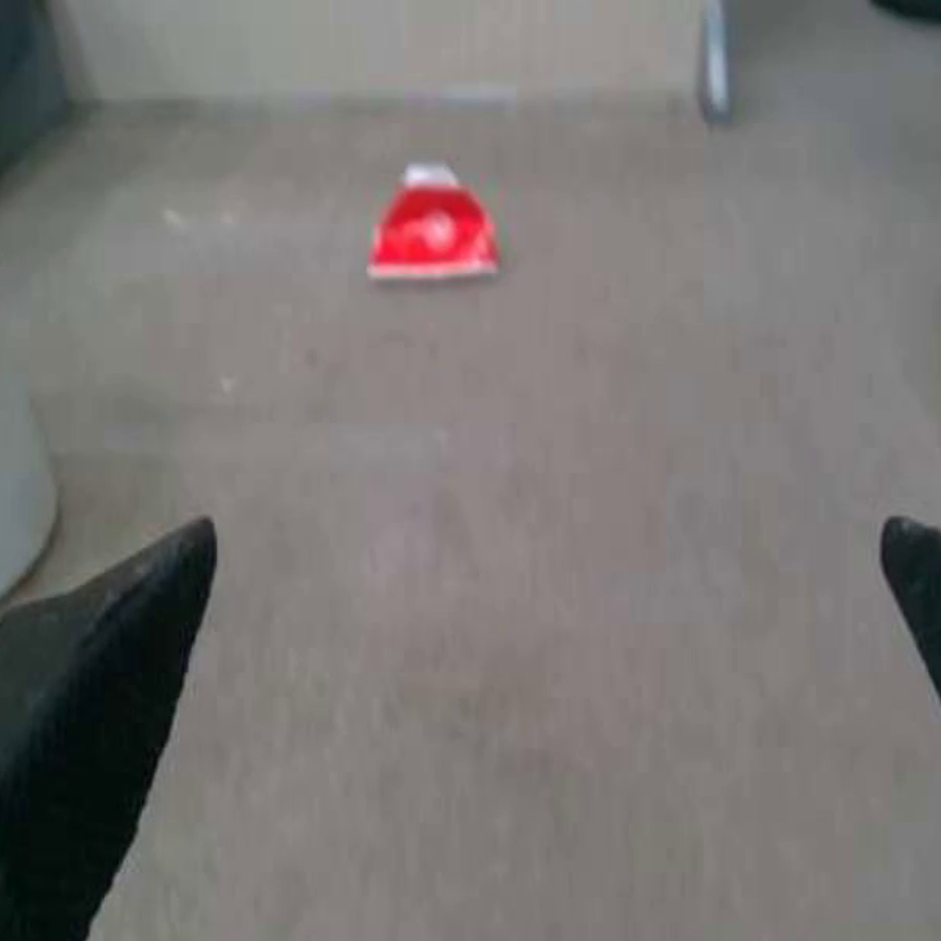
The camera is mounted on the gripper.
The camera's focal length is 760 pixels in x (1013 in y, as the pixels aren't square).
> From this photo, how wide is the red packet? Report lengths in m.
0.14
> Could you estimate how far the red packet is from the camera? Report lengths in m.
0.97
